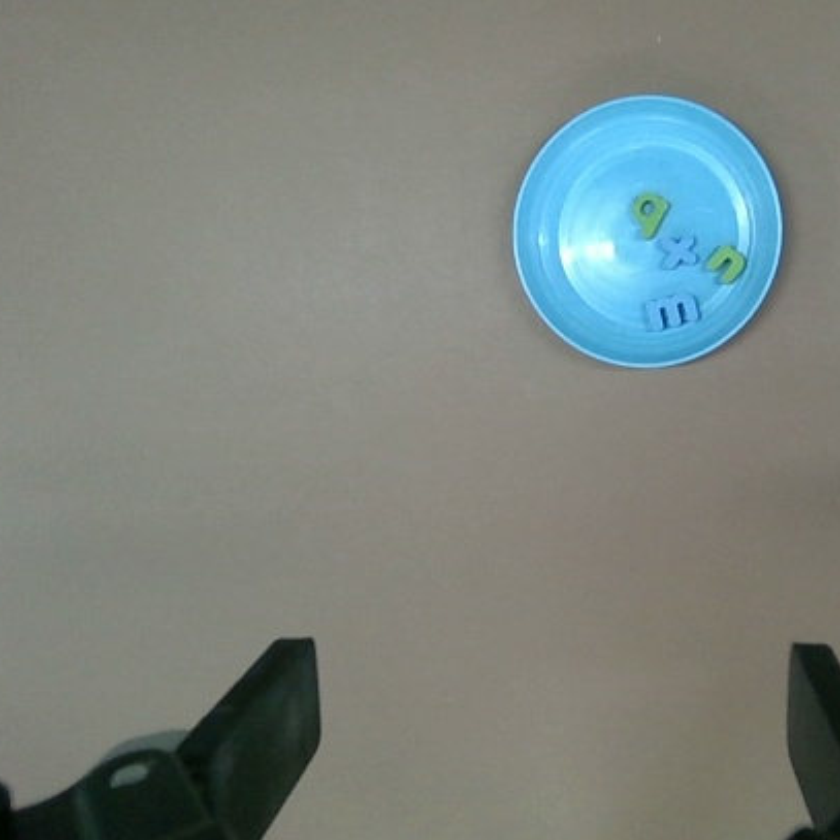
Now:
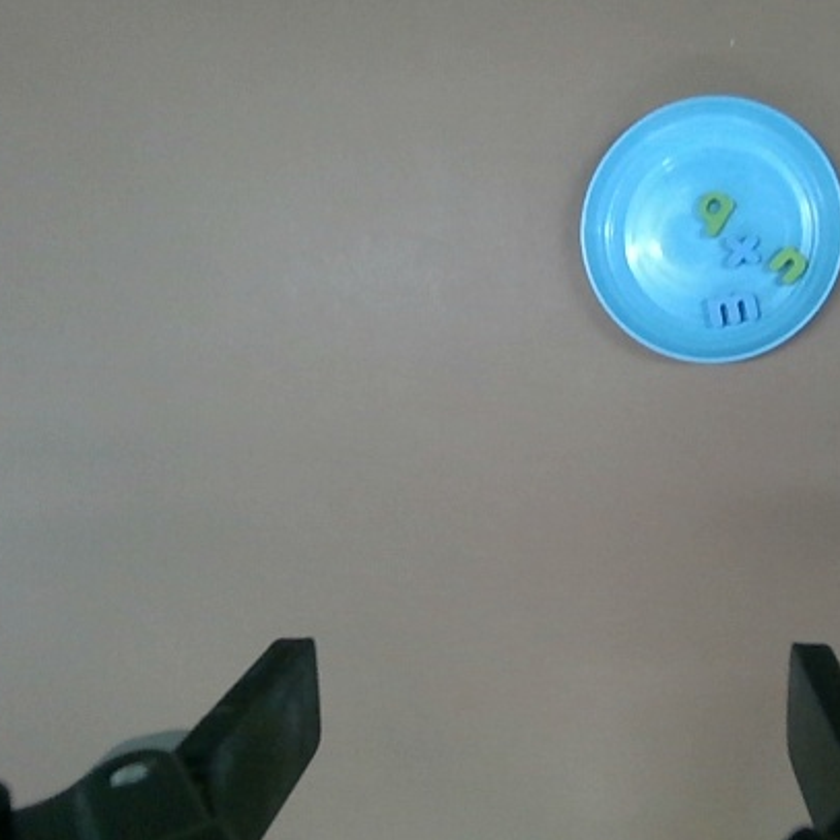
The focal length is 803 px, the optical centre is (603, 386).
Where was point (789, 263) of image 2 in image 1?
[727, 261]
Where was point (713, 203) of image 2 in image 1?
[647, 204]
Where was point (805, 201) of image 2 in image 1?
[741, 198]
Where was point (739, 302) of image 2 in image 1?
[679, 304]
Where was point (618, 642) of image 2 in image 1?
[575, 653]
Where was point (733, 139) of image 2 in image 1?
[664, 138]
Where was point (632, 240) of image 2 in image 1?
[567, 246]
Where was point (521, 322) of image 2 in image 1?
[460, 335]
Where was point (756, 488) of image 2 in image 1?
[706, 491]
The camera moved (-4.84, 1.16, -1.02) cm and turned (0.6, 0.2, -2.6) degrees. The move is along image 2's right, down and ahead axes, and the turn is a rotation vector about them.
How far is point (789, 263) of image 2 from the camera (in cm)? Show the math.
In image 1: (727, 261)
Lens distortion: small
Without the rotation = (727, 261) rotated by (-0.6, -0.2, 2.6) degrees = (729, 275)
Parallax in x = 729 − 789 = -60 px
Pixels from centre = 729 − 603 = 126 px
Depth = (focal length × move right − pixels from centre × move ahead) ÷ parallax = (803 × (-4.84) − 126 × (-1.02)) ÷ (-60) = (-3886.52 − (-128.52)) ÷ (-60) = -3758 ÷ (-60) = 62.6 cm
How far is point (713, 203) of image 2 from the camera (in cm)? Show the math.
In image 1: (647, 204)
Lens distortion: small
Without the rotation = (647, 204) rotated by (-0.6, -0.2, 2.6) degrees = (652, 215)
Parallax in x = 652 − 713 = -61 px
Pixels from centre = 652 − 603 = 49 px
Depth = (focal length × move right − pixels from centre × move ahead) ÷ parallax = (803 × (-4.84) − 49 × (-1.02)) ÷ (-61) = (-3886.52 − (-49.98)) ÷ (-61) = -3836.54 ÷ (-61) = 62.9 cm
